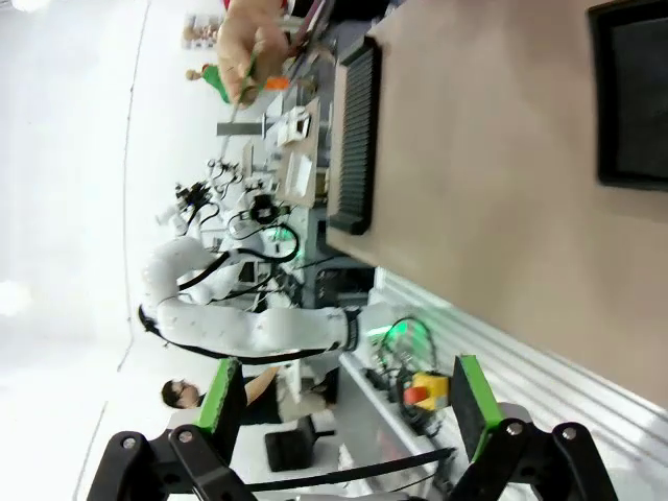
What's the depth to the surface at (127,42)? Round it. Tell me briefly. The camera sees the surface at (127,42) at a depth of 401 centimetres.
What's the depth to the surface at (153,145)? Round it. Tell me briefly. The camera sees the surface at (153,145) at a depth of 458 centimetres.
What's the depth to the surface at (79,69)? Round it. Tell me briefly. The camera sees the surface at (79,69) at a depth of 385 centimetres.
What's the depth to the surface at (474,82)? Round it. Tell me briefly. The camera sees the surface at (474,82) at a depth of 50 centimetres.
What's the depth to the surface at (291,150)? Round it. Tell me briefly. The camera sees the surface at (291,150) at a depth of 234 centimetres.
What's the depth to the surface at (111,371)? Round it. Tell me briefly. The camera sees the surface at (111,371) at a depth of 425 centimetres.
